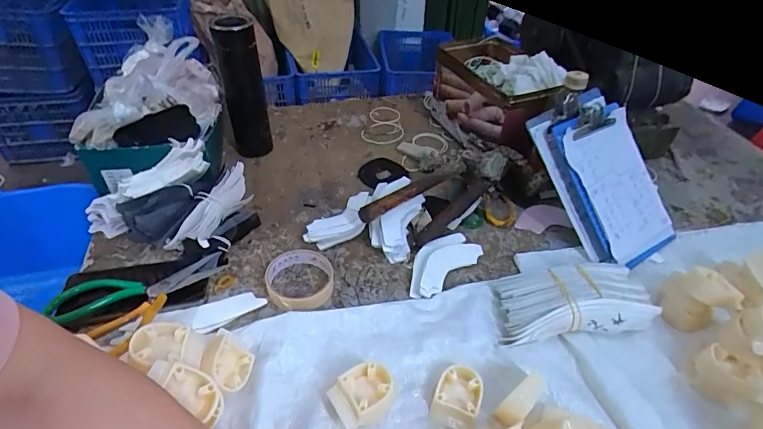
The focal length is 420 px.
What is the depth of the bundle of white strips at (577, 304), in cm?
51.5
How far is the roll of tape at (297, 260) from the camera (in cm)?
53.4
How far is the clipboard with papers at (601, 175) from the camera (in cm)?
62.2
